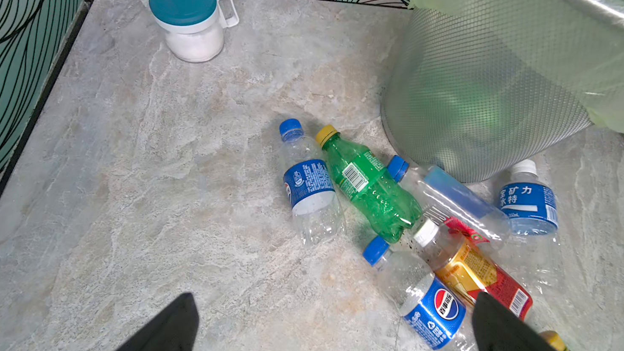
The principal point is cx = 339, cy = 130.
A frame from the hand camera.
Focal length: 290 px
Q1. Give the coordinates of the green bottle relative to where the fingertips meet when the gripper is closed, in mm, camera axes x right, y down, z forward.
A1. (66, 24, 244)

